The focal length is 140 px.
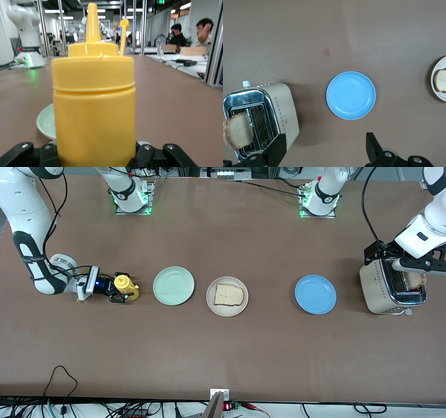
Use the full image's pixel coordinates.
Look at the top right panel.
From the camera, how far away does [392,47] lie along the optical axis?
541 millimetres

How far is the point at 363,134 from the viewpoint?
58.3 cm

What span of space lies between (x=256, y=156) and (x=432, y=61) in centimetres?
64.9

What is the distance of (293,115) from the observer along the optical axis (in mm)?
529

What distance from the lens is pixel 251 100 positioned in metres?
0.394

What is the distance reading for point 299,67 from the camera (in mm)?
561

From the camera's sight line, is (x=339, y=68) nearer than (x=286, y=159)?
Yes

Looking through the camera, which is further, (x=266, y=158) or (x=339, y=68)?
(x=339, y=68)

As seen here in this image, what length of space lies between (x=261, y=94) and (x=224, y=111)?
128 mm

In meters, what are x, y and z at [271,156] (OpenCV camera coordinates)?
(-0.056, 0.062, 0.116)

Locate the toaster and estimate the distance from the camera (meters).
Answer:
(289, 111), 0.505 meters

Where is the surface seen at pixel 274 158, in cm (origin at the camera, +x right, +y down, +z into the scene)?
(-5.5, 6.8, 12.2)

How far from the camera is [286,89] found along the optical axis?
529 mm

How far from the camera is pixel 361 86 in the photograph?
552 millimetres

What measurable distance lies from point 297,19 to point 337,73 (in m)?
0.270

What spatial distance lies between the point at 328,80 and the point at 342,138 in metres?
0.258

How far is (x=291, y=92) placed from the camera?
1.881 ft

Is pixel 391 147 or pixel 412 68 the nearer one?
pixel 412 68
